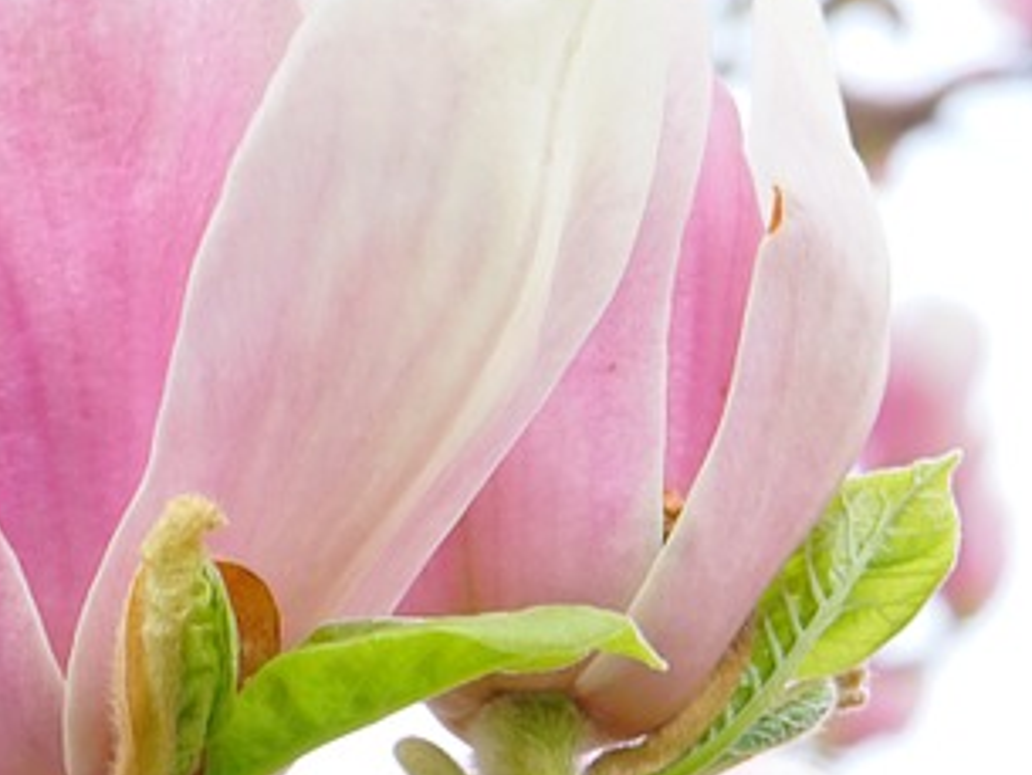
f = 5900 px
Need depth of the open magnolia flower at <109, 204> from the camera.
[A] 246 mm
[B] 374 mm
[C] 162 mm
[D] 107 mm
B
